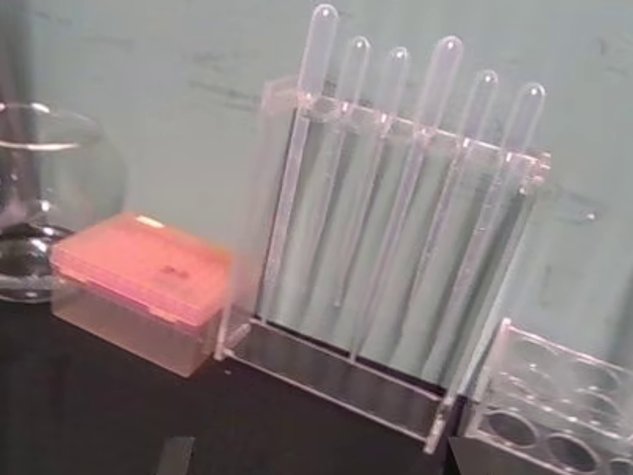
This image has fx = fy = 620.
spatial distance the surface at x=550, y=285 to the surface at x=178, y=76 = 29 cm
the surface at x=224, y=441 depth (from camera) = 35 cm
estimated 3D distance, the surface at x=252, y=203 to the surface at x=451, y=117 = 15 cm
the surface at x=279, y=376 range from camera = 41 cm
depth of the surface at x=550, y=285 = 40 cm
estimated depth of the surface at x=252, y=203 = 45 cm
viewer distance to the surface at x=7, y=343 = 38 cm
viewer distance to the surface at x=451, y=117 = 38 cm
